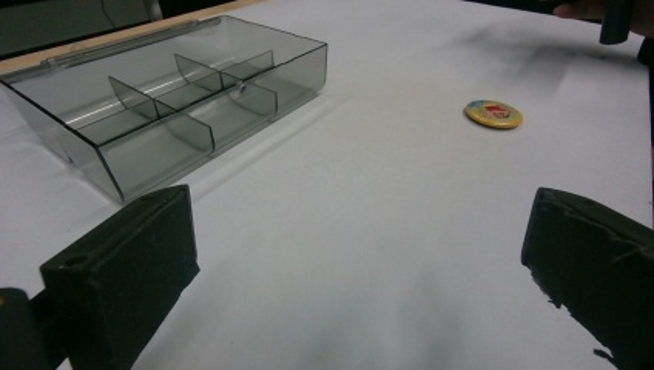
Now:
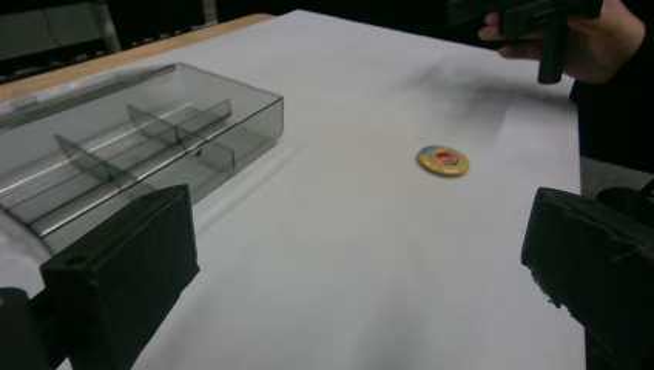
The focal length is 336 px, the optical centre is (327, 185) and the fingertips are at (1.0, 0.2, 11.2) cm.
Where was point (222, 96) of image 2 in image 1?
[266, 47]
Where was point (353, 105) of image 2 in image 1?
[399, 62]
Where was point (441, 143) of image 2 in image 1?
[492, 98]
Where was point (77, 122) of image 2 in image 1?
[130, 66]
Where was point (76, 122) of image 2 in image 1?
[129, 66]
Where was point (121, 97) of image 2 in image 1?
[169, 46]
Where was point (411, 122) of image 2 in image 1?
[459, 78]
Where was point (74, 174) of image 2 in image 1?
[122, 110]
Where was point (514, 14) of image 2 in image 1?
out of view
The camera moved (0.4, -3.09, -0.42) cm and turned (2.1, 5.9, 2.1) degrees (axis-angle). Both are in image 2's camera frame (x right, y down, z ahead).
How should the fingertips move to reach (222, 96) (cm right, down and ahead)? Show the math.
In image 1: (266, 47)
Lens distortion: small
With the camera's turn undone = (266, 47) rotated by (-2.1, -5.9, -2.1) degrees = (226, 61)
Shift in y = 61 - 96 = -35 px
Pixels from centre = 61 - 185 = -124 px
Depth = (focal length * move down - pixels from centre * move ahead) / shift = (336 * (-3.09) - (-124) * (-0.42)) / (-35) = (-1038.24 - 52.08) / (-35) = -1090.32 / (-35) = 31.2 cm
Right of the camera = (x - centre x) * depth / focal length = (222 - 327) * 31.2 / 336 = -9.8 cm
Down from the camera = (y - centre y) * depth / focal length = (96 - 185) * 31.2 / 336 = -8.3 cm
Offset = (right, down, depth) - fingertips = (-9.8, -8.3, 31.2) - (1.0, 0.2, 11.2) = (-10.8, -8.5, 20.0) cm
If I closed now, would that point be between the fingertips? no
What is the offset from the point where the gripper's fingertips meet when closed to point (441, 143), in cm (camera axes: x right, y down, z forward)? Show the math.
In image 1: (492, 98)
Lens distortion: small
With the camera's turn undone = (492, 98) rotated by (-2.1, -5.9, -2.1) degrees = (447, 109)
Shift in y = 109 - 143 = -34 px
Pixels from centre = 109 - 185 = -76 px
Depth = (focal length * move down - pixels from centre * move ahead) / shift = (336 * (-3.09) - (-76) * (-0.42)) / (-34) = (-1038.24 - 31.92) / (-34) = -1070.16 / (-34) = 31.5 cm
Right of the camera = (x - centre x) * depth / focal length = (441 - 327) * 31.5 / 336 = 10.7 cm
Down from the camera = (y - centre y) * depth / focal length = (143 - 185) * 31.5 / 336 = -3.9 cm
Offset = (right, down, depth) - fingertips = (10.7, -3.9, 31.5) - (1.0, 0.2, 11.2) = (9.7, -4.1, 20.3) cm
If I closed now, would that point be between the fingertips? no
